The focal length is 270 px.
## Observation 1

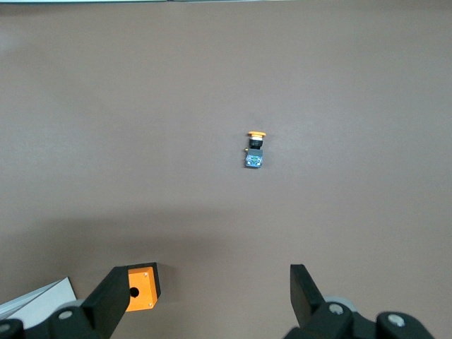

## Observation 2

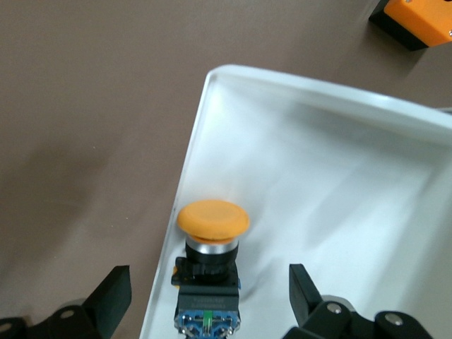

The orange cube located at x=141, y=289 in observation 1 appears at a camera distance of 566 mm.
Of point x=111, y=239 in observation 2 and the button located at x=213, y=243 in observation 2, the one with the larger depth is point x=111, y=239 in observation 2.
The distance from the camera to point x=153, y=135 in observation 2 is 367 mm.
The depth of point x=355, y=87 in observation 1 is 614 mm.
